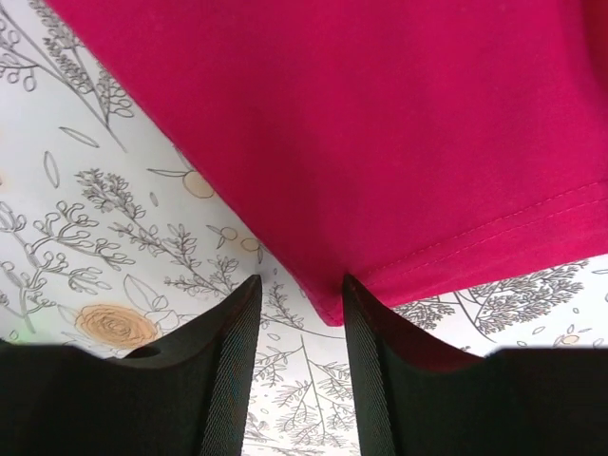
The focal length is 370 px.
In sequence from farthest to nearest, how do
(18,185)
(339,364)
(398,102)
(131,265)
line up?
(339,364) > (131,265) > (18,185) > (398,102)

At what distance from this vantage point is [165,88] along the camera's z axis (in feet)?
0.32

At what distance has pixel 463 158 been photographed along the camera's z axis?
110 mm

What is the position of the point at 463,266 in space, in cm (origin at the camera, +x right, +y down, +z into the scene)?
(5.9, 1.3, 13.7)

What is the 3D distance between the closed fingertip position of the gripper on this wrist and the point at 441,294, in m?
0.06

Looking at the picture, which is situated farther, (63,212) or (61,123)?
(63,212)

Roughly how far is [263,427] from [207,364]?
0.754 ft

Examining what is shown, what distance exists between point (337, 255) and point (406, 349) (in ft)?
0.21

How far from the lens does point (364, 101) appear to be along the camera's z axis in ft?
0.32

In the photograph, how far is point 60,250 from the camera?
0.14 metres

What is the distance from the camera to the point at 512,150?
0.11 m

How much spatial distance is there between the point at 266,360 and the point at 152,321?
6.2cm

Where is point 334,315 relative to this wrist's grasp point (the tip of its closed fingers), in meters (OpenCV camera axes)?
(0.014, 0.016, 0.010)

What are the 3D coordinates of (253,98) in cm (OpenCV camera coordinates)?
(-1.4, -3.6, 9.9)

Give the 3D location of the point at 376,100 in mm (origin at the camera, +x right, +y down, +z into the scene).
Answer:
(19, -35, 99)

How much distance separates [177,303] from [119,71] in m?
0.10

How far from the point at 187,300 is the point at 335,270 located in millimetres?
69

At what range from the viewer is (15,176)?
0.397 feet

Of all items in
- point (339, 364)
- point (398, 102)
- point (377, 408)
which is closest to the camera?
point (377, 408)

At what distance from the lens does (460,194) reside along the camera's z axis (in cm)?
11.9

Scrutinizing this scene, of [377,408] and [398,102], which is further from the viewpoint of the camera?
[398,102]

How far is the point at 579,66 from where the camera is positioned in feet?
0.30

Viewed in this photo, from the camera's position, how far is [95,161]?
0.12 meters

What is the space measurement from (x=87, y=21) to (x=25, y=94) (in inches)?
1.29

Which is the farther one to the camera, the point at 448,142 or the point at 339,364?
the point at 339,364

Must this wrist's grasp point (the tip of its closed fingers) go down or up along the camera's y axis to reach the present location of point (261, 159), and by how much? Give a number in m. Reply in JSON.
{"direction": "up", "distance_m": 0.041}

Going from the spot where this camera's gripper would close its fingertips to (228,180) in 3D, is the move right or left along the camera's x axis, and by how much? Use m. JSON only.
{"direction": "left", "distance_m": 0.022}
